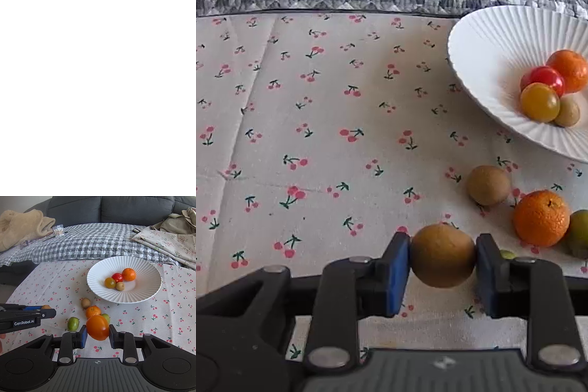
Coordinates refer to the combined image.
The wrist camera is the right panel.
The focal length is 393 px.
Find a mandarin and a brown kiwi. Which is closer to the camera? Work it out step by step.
Mandarin: at (541, 225), depth ≈ 23.4 cm
Brown kiwi: at (443, 255), depth ≈ 14.3 cm
Compare the depths: 14.3 < 23.4
Answer: brown kiwi
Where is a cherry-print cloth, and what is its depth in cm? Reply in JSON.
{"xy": [238, 112], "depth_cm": 28.1}
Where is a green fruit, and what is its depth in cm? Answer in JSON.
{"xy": [587, 234], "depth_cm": 23.6}
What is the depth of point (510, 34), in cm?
37.3
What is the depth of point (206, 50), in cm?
32.5
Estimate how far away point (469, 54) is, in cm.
32.5
